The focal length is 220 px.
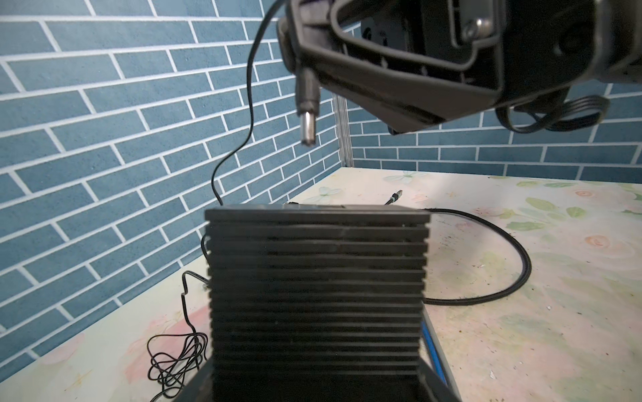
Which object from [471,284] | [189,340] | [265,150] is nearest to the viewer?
[471,284]

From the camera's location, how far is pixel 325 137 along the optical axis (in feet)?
2.592

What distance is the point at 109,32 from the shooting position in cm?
37.3

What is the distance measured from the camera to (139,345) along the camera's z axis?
340mm

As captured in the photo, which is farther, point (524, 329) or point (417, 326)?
point (524, 329)

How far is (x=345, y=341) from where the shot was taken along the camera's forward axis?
2.76 inches

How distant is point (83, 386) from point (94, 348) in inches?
2.76

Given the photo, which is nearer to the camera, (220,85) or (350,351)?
(350,351)

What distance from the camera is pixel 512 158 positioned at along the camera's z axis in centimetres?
55.5

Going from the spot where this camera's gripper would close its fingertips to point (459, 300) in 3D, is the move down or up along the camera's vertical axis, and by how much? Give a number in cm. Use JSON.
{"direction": "down", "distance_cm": 4.3}

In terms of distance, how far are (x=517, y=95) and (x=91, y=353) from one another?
1.803ft

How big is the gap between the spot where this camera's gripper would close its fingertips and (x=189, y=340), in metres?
0.314

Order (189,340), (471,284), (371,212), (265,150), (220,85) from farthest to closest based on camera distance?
(265,150), (220,85), (189,340), (471,284), (371,212)

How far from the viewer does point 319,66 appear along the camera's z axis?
0.240 feet

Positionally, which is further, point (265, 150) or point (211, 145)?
point (265, 150)

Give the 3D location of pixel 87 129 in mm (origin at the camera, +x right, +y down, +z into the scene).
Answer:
(-378, -143, 378)

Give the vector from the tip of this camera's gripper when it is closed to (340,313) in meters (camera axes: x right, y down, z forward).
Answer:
(0.009, -0.024, -0.025)

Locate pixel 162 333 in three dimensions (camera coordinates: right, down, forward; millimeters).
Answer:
(-234, 164, 350)

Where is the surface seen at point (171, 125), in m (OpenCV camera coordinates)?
(-0.288, -0.181, 0.459)

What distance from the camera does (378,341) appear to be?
0.229 ft

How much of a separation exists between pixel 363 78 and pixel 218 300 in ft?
0.275

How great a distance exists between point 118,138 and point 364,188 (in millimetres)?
547

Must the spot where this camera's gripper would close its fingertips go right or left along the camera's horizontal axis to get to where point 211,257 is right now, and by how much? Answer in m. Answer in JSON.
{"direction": "left", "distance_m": 0.029}

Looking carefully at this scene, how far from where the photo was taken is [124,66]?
0.394 m

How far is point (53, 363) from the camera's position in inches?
13.68

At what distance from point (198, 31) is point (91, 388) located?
0.594 metres

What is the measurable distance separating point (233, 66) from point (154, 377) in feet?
1.876
